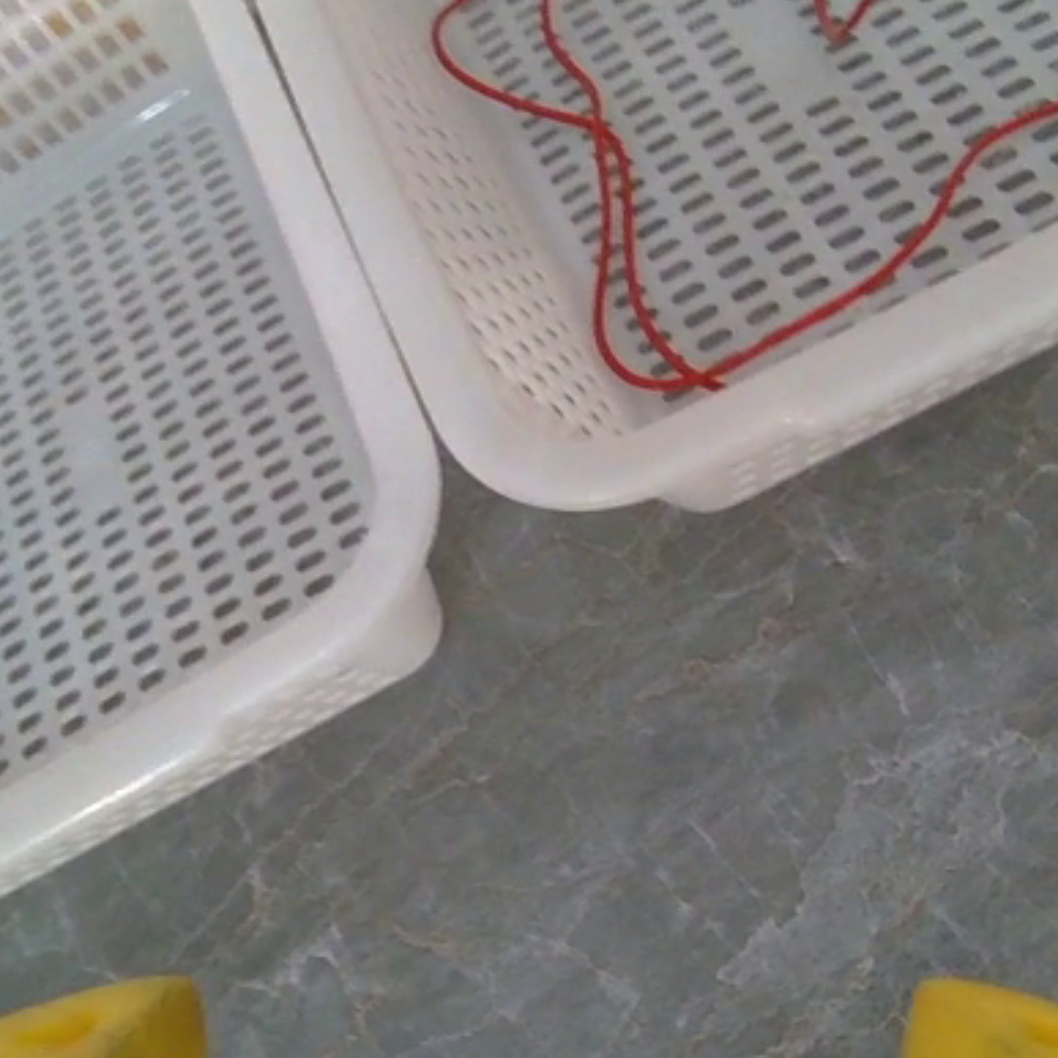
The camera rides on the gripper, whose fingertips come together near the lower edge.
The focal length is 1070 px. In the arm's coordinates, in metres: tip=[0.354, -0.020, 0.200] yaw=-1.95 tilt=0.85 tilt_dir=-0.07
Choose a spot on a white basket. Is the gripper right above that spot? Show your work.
White basket: at (53, 493)
Going straight down, the gripper lands at: (810, 1019)
Error right in the picture ≈ -0.247 m
Error up in the picture ≈ 0.178 m
Picture right, in the arm's axes = (cos(yaw), sin(yaw)) = (cos(-1.95), sin(-1.95)) = (-0.370, -0.929)
Picture up, in the arm's axes = (-sin(yaw), cos(yaw)) = (0.929, -0.370)
Move = error right × picture right + error up × picture up = -0.247 × (-0.370, -0.929) + 0.178 × (0.929, -0.370) = (0.257, 0.164) m
New position = tip + move = (0.354, -0.020) + (0.257, 0.164) = (0.611, 0.144) m
Distance to move = √(0.257² + 0.164²) = 0.305 m
Lined up (within 0.02 m)? 0.305 ≥ 0.02, so no
